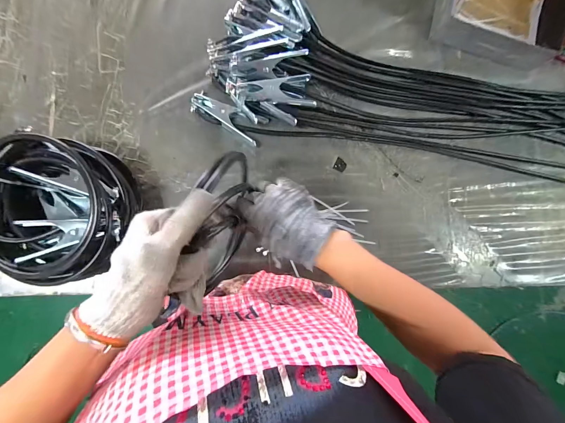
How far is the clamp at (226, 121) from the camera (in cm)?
50.5
